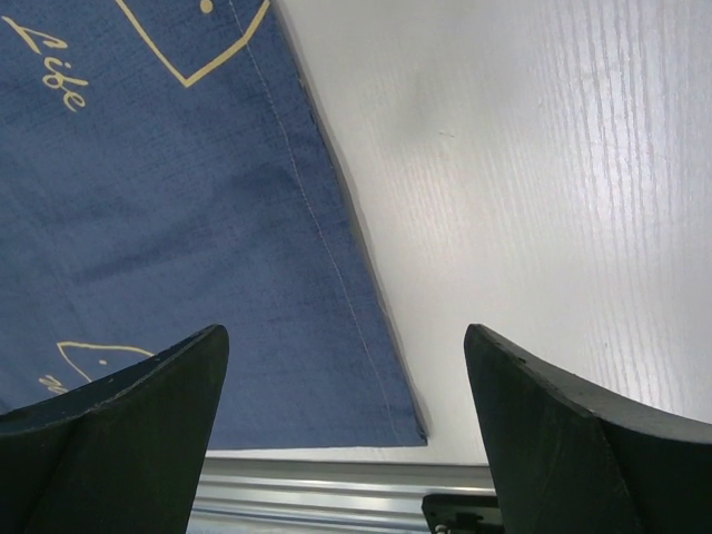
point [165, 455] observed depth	0.099m
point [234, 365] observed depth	0.367m
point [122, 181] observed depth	0.302m
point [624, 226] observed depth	0.229m
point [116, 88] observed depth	0.268m
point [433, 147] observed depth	0.236m
